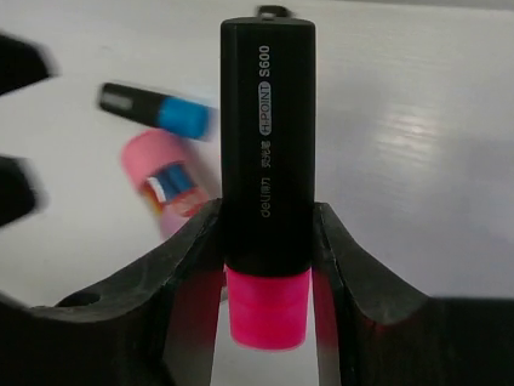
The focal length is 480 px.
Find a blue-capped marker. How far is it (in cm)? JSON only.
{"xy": [183, 118], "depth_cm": 34.1}
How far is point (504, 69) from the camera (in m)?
0.27
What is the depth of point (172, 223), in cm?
30.8
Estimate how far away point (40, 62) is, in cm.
18.2
